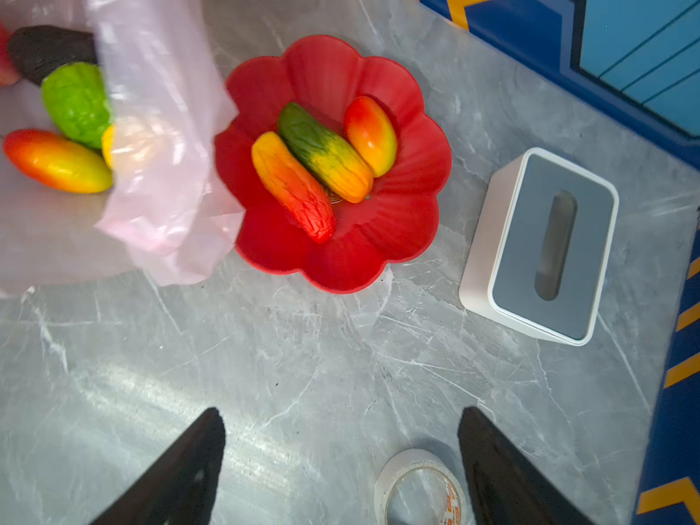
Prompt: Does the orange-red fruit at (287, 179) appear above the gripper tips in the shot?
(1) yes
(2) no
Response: (1) yes

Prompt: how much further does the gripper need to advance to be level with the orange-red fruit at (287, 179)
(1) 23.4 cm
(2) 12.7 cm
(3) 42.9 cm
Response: (1) 23.4 cm

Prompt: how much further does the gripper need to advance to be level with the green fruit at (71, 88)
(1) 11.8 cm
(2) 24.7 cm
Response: (2) 24.7 cm

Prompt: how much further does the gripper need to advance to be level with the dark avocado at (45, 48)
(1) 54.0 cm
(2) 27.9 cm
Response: (2) 27.9 cm

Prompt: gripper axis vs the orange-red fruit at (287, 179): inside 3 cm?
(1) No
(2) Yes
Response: (1) No

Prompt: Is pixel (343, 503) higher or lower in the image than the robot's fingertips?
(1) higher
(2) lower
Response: (2) lower

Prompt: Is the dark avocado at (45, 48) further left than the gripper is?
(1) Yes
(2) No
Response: (1) Yes

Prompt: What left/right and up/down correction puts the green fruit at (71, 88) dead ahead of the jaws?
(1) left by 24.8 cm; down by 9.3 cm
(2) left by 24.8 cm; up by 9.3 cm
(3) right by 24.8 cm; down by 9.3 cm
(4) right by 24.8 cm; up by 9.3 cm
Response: (2) left by 24.8 cm; up by 9.3 cm

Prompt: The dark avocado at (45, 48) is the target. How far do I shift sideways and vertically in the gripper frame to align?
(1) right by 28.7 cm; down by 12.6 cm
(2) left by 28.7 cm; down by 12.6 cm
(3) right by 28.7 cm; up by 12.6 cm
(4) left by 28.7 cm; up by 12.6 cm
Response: (4) left by 28.7 cm; up by 12.6 cm

